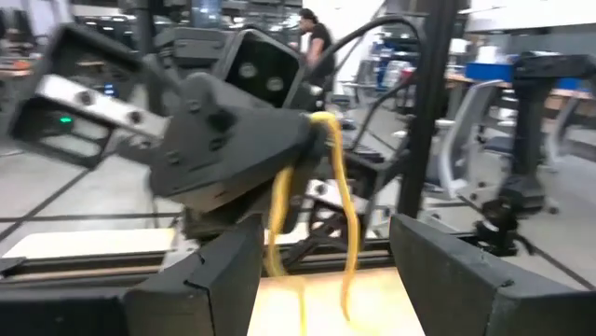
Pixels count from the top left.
- Tell me how much more distant point (508, 256) is than point (264, 125). Measure in m. Number only.
= 0.533
- Estimate how far from the lens point (411, 222) is. Measure in m. Number only.
= 0.096
- How far does the camera sit from point (105, 68) (m)? Number only.
= 0.137
- From where this photo was taken, how far away is point (385, 252) (m)? Number only.
= 0.611
- Can you tell me whether point (400, 157) or point (423, 310) is closer to the camera?
= point (423, 310)
- Based on this photo, what's the distance between point (423, 310) and point (400, 157) (m)? Number only.
= 0.455
